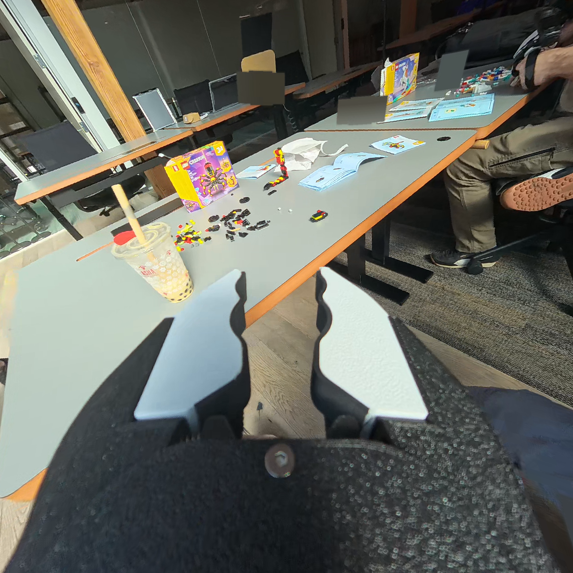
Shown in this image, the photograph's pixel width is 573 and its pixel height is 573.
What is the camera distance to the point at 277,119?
2660 millimetres

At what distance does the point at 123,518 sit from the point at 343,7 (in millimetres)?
7015

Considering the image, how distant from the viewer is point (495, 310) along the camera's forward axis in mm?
1098

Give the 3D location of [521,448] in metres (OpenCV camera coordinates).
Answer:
(0.259, 0.179, 0.280)

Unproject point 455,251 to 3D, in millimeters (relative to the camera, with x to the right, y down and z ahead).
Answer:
(866, -179, 1300)

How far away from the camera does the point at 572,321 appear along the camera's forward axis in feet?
3.264

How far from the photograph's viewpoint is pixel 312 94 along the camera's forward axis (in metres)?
2.449

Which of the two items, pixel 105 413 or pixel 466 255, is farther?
pixel 466 255

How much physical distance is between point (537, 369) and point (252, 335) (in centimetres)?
113.0

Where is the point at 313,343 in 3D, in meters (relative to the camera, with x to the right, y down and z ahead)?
(0.123, 0.264, 1.169)

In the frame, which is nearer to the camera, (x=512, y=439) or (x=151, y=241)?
(x=512, y=439)

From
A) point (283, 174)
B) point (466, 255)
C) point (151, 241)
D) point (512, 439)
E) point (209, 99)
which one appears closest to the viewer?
point (512, 439)

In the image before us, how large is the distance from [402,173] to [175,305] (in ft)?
2.023

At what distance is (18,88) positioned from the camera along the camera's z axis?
281.8 centimetres

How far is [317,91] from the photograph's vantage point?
2.468 meters

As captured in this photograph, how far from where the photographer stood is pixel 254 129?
4.682m

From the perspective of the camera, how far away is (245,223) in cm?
61.8

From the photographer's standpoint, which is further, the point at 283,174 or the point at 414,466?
the point at 283,174

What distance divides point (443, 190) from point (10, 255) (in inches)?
190.13

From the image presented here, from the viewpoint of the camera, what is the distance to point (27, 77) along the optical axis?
2.849 meters

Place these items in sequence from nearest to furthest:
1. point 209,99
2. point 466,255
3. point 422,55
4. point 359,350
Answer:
point 359,350 → point 466,255 → point 209,99 → point 422,55

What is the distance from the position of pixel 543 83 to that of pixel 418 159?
584 millimetres

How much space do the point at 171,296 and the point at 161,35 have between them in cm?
453.6
